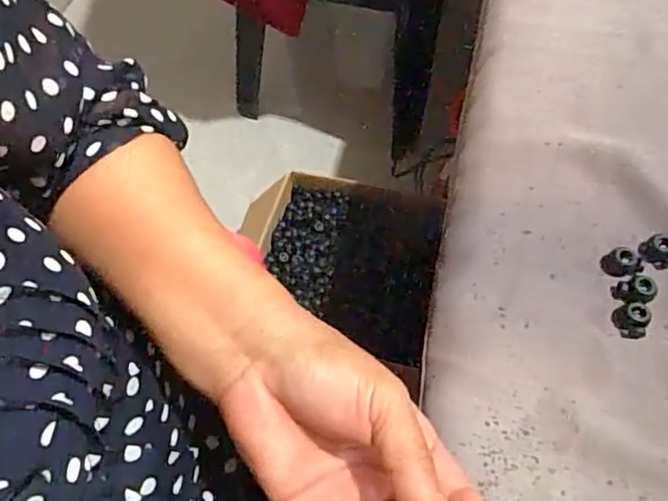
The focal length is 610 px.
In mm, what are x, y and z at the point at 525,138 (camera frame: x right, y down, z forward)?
(128, -75, 410)

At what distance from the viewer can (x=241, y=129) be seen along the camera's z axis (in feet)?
3.81

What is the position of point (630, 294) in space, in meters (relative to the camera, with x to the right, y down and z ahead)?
(0.168, 0.025, 0.350)

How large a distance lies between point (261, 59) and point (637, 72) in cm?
72.4

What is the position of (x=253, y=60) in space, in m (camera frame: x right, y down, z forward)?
(-0.143, -0.337, 1.067)

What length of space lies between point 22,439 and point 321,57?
2.976ft

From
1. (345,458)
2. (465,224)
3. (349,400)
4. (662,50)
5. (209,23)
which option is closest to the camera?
(349,400)

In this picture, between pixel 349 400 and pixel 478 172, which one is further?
pixel 478 172

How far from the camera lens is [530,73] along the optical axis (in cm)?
44.6

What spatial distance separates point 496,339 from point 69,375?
0.728 feet

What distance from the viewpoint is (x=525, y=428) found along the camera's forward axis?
319mm

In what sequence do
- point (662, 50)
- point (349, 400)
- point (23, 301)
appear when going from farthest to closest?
point (662, 50) > point (349, 400) > point (23, 301)

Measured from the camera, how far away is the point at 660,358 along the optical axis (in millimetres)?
335

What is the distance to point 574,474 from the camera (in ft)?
1.01

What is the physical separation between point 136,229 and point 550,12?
1.198 feet

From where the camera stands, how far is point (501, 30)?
46.9 cm

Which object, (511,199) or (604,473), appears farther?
(511,199)

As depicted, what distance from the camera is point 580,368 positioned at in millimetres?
332

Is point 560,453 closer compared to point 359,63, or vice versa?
point 560,453

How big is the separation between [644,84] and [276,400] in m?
0.36

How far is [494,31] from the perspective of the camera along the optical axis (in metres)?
0.47

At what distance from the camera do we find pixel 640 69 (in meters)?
0.45

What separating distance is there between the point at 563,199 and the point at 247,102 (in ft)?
2.79
